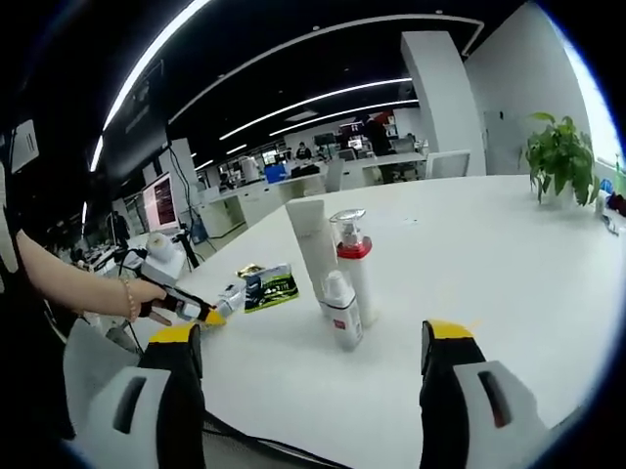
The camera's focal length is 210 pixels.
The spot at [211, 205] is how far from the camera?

Roughly 355.3 cm

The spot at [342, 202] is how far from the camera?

Roughly 95.3 cm

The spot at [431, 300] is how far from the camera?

Roughly 27.6 cm

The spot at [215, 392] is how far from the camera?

Roughly 20.8 cm

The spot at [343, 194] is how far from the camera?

Roughly 109.6 cm

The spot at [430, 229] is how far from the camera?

Roughly 48.5 cm

